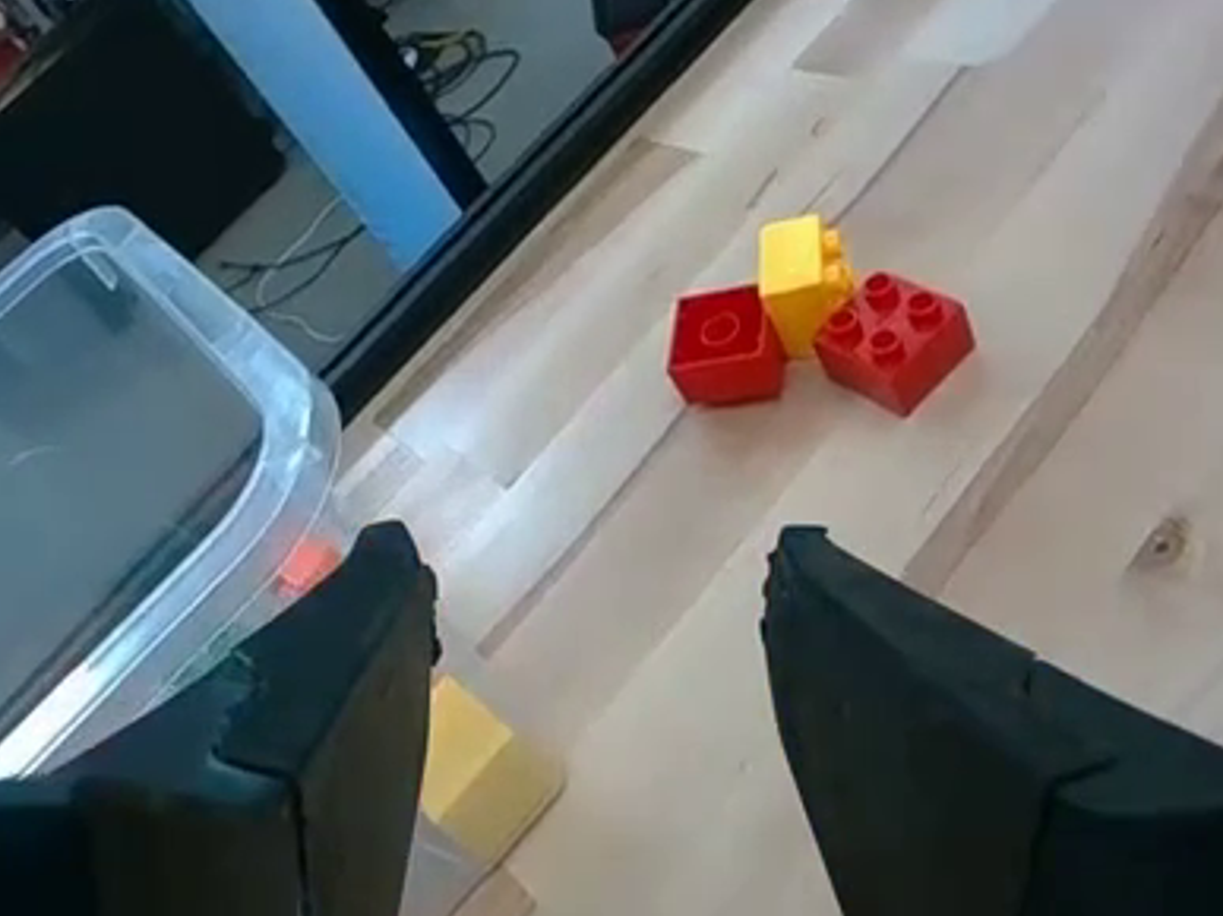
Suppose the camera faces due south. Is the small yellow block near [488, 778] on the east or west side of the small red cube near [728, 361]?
East

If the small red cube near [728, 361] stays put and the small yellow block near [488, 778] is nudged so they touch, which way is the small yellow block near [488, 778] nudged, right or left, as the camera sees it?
Right

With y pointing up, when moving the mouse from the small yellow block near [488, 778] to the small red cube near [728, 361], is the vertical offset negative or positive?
Positive

